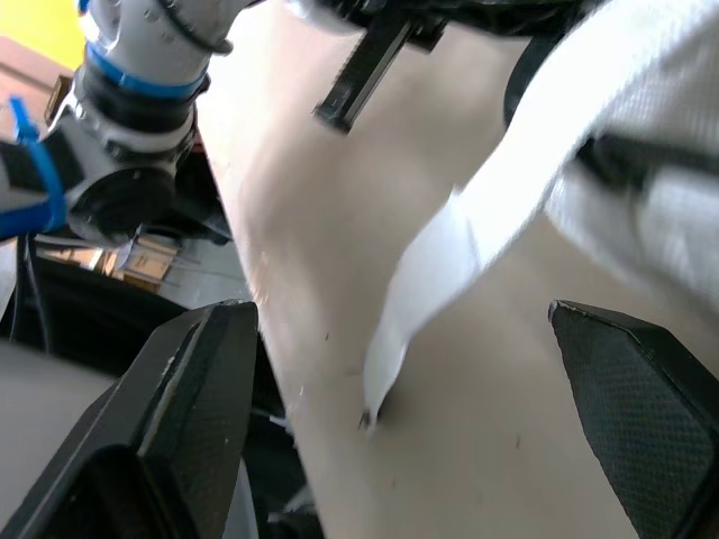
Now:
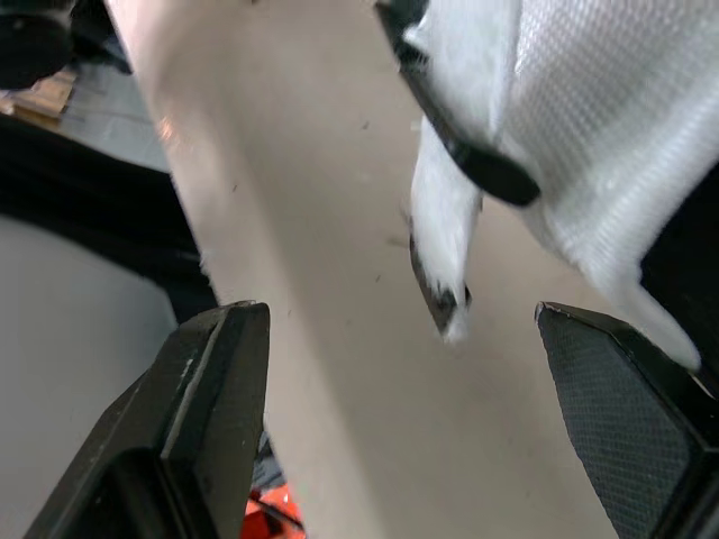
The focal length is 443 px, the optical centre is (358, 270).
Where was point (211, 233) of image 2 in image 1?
[298, 386]
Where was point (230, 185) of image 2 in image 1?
[323, 333]
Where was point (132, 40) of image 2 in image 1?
[235, 205]
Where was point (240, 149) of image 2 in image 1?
[336, 295]
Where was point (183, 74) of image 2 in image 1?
[280, 229]
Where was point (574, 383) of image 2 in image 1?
on the gripper
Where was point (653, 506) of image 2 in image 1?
on the gripper
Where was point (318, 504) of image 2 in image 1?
out of view
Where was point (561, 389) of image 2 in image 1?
on the gripper
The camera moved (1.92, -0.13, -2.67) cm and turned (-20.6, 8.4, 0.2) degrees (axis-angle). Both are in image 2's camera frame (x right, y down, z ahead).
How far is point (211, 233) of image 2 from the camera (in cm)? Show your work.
Match in image 1: (298, 386)
Lens distortion: small
Without the rotation = (298, 386) rotated by (20.6, -8.4, -0.2) degrees = (232, 225)
Shift in x = 232 - 211 = 21 px
Pixels from centre = 232 - 358 = -126 px
Depth = (focal length * move right - pixels from centre * move ahead) / shift = (443 * 1.92 - (-126) * (-2.67)) / 21 = (850.56 - 336.42) / 21 = 514.14 / 21 = 24.5 cm
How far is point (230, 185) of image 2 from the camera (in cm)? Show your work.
Match in image 1: (323, 333)
Lens distortion: small
Without the rotation = (323, 333) rotated by (20.6, -8.4, -0.2) degrees = (255, 171)
Shift in x = 255 - 230 = 25 px
Pixels from centre = 255 - 358 = -103 px
Depth = (focal length * move right - pixels from centre * move ahead) / shift = (443 * 1.92 - (-103) * (-2.67)) / 25 = (850.56 - 275.01) / 25 = 575.55 / 25 = 23.0 cm
